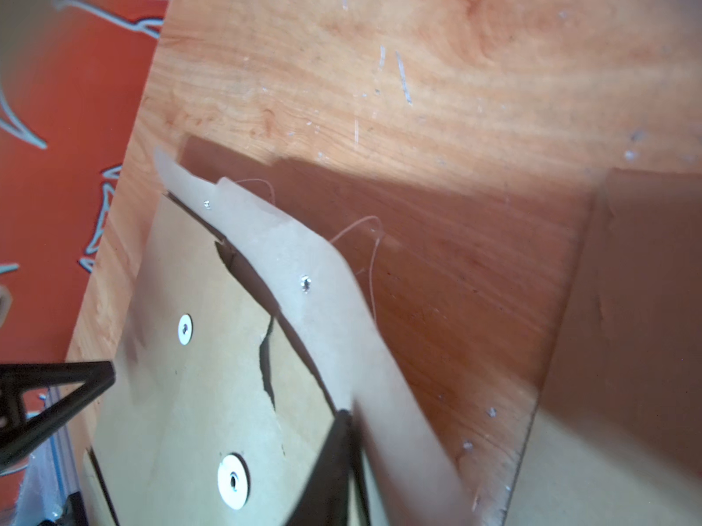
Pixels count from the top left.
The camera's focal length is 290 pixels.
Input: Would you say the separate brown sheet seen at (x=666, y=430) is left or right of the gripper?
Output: Right
